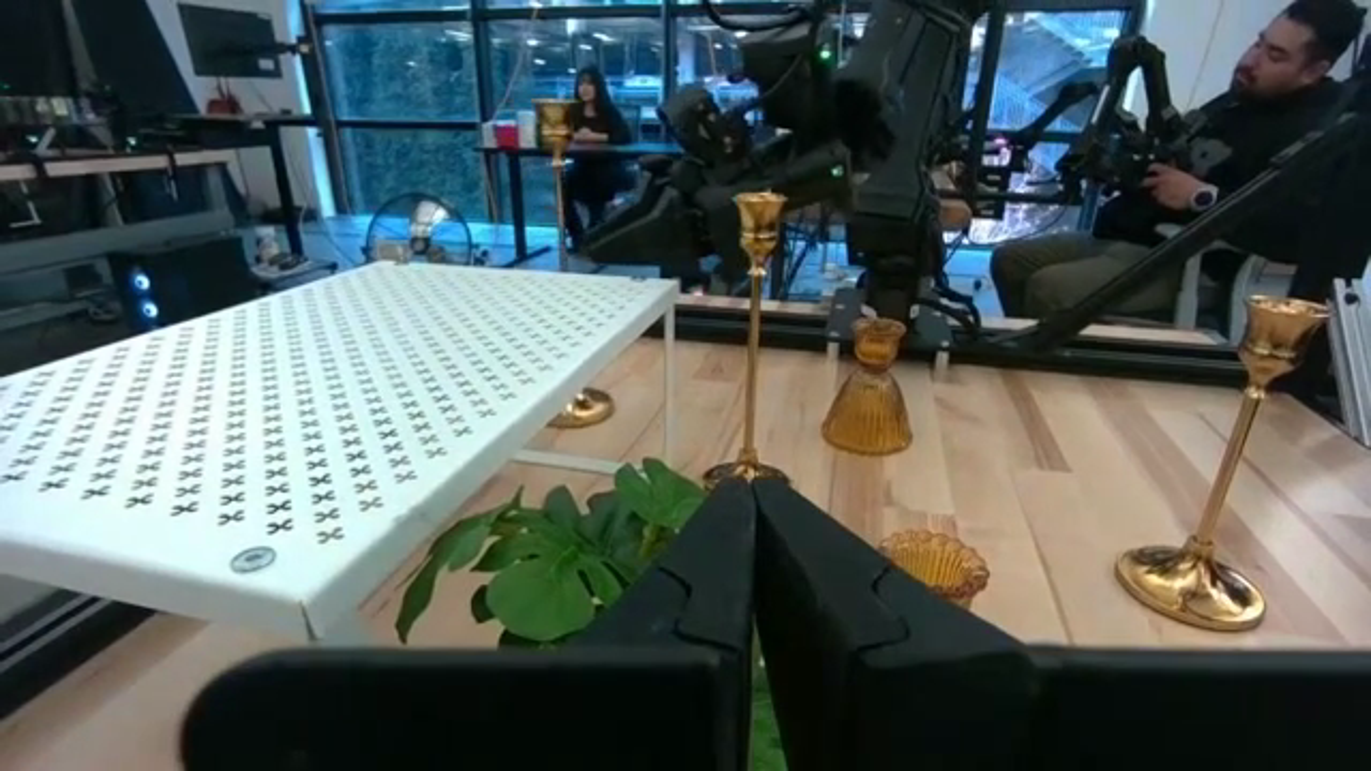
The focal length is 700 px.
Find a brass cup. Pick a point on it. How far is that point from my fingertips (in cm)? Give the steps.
Where the fingertips would meet: pixel (754, 514), depth ~ 11.0 cm
Brass cup: pixel (926, 553), depth ~ 25.6 cm
Forward = object depth - fingertip depth = 25.6 - 11.0 = 14.6 cm
Right of the fingertips ~ 7.7 cm
Down from the fingertips ~ 4.0 cm
Distance = sqrt(forward**2 + right**2 + down**2) = sqrt(14.6**2 + 7.7**2 + 4.0**2) = 17.0 cm
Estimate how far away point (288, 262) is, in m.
3.416
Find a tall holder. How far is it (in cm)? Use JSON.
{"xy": [1172, 579], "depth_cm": 37.0}
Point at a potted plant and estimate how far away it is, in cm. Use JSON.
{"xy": [564, 553], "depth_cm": 19.7}
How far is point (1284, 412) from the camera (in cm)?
61.0
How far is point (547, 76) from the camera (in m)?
3.671
